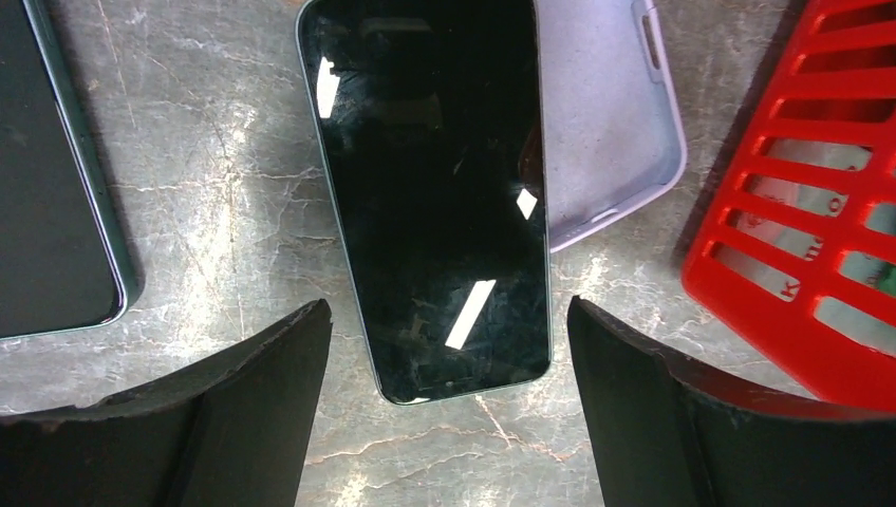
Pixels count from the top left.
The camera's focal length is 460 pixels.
Question: Which half of the photo, right or left, would you crop off to get rid of the part of the red basket seen at (x=828, y=100)?
Answer: right

Question: If only the left half of the picture were blacked out, would the red basket seen at (x=828, y=100) be mostly blacked out too?
Answer: no

